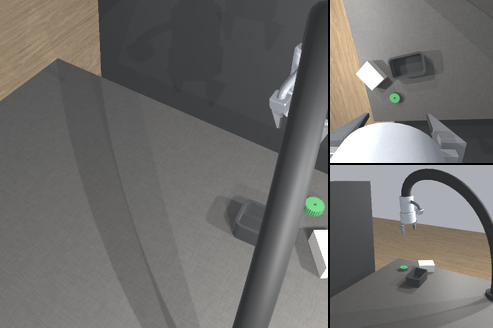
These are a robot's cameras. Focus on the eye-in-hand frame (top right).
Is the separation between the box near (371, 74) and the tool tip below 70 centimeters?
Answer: Yep.
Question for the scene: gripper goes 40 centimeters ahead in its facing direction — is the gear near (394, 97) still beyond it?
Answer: Nope.
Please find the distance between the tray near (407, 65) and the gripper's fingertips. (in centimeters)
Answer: 27.7 centimeters.
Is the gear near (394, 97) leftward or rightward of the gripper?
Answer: Left.
